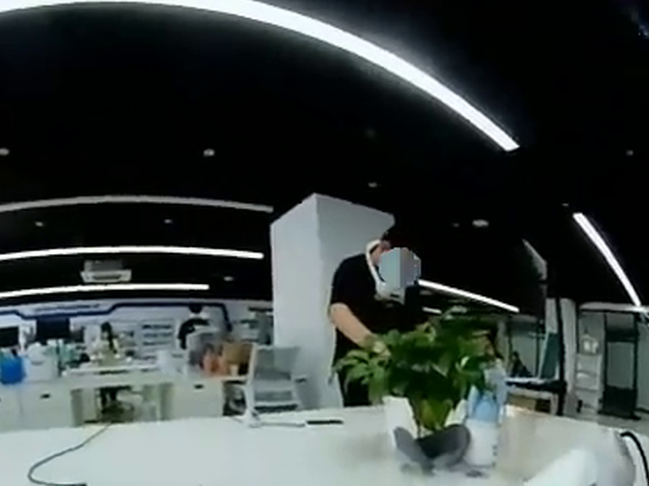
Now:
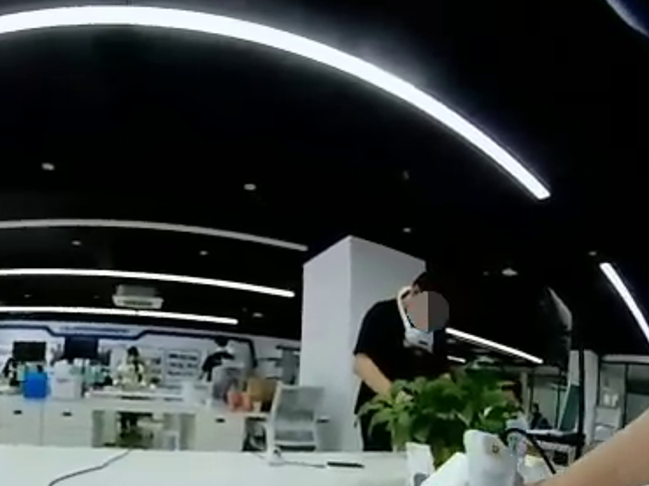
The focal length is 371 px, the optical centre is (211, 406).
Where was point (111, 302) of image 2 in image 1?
[80, 279]
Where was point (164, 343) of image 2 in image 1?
[136, 314]
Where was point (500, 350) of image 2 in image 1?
[474, 299]
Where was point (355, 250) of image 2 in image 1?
[321, 207]
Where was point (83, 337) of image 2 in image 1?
[54, 317]
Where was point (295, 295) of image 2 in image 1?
[264, 256]
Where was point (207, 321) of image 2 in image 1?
[178, 289]
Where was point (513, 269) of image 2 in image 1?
[483, 219]
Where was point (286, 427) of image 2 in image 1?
[265, 388]
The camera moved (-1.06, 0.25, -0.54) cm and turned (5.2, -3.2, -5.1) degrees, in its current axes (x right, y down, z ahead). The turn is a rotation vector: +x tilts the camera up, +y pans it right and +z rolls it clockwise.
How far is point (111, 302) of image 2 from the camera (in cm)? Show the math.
In image 1: (80, 279)
Lens distortion: too large to triangulate
Depth ≈ 544.3 cm
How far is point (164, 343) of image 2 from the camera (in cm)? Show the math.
In image 1: (136, 314)
Lens distortion: small
Without the rotation = (136, 314) rotated by (-5.2, 3.2, 5.1) degrees = (165, 344)
Shift in x = 165 − 164 = 1 px, too small to triangulate
Depth ≈ 555.4 cm
